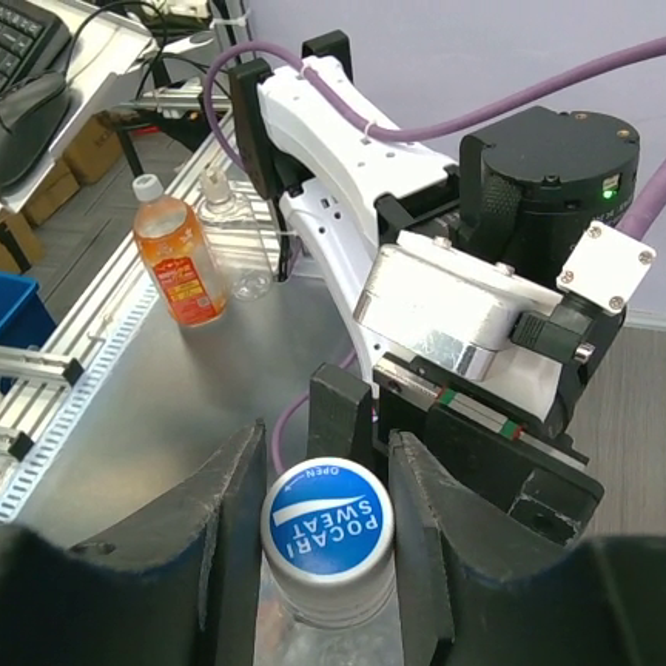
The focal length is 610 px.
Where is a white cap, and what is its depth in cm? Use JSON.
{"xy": [215, 185], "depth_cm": 70.4}
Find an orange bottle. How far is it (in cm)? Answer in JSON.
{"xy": [171, 242], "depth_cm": 70.7}
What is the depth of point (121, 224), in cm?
238.1
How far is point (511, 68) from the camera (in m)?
0.598
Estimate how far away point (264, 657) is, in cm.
15.7
